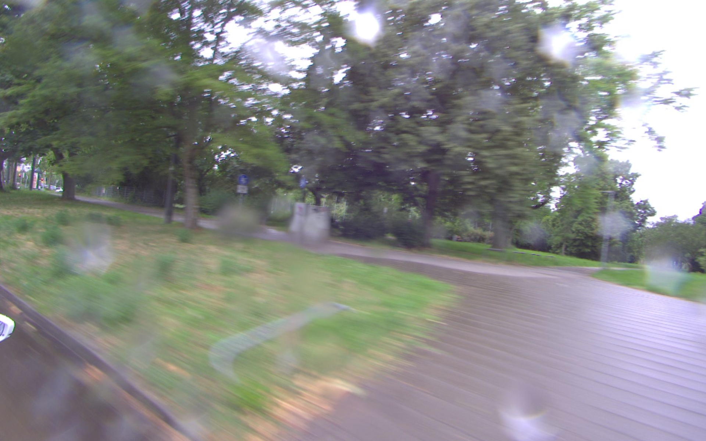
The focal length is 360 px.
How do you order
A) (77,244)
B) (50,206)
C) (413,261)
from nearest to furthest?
(77,244) → (413,261) → (50,206)

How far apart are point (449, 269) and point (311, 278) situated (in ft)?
17.6

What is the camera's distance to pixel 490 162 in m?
11.6

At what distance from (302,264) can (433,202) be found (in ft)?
34.0

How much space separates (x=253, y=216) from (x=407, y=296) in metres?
17.3

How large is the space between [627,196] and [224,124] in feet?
195

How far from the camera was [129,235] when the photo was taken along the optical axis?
32.8 ft

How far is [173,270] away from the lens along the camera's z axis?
221 inches

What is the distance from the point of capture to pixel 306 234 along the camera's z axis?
1727cm

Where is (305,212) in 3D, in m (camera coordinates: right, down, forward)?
(-2.39, -0.81, 17.53)

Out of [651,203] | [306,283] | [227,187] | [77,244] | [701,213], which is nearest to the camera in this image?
[306,283]

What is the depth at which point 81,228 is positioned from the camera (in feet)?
35.4

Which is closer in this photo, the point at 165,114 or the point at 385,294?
the point at 385,294

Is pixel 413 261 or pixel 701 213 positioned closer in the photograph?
pixel 413 261

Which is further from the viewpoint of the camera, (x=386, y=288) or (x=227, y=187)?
(x=227, y=187)

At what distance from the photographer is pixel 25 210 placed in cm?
1476

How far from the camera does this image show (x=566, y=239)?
44.9 meters

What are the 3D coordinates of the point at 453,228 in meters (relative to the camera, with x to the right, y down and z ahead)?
(13.25, -0.31, 48.66)

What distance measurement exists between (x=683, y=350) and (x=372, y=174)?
1062cm

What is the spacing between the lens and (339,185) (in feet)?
46.4

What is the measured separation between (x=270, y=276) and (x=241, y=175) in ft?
51.1

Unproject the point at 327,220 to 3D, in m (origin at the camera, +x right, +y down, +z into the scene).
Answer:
(-1.27, -0.45, 16.68)

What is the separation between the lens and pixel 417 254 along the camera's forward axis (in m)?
14.2
